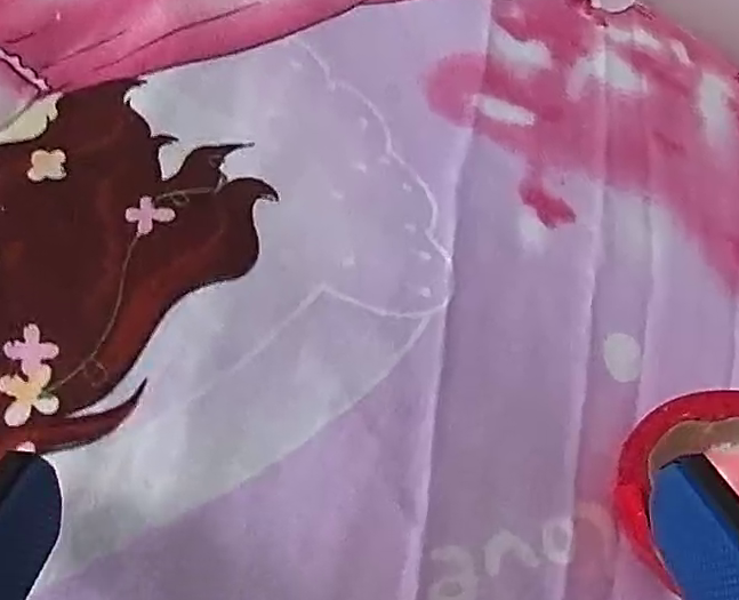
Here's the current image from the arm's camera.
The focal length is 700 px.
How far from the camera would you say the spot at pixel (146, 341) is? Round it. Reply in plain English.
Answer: Seen from the camera, the spot at pixel (146, 341) lies at a depth of 5 inches.
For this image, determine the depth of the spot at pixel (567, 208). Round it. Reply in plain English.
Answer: The distance from the camera to the spot at pixel (567, 208) is 8 inches.
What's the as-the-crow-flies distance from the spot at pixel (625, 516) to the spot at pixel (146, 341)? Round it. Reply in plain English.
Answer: A straight line from the spot at pixel (625, 516) to the spot at pixel (146, 341) would be 4 inches long.
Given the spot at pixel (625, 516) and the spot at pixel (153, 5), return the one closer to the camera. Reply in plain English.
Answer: Between the spot at pixel (625, 516) and the spot at pixel (153, 5), the one that comes first in depth is the spot at pixel (625, 516).
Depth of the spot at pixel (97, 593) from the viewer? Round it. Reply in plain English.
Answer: The depth of the spot at pixel (97, 593) is 4 inches.
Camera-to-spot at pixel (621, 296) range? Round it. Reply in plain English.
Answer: Relative to the camera, the spot at pixel (621, 296) sits at a depth of 7 inches.
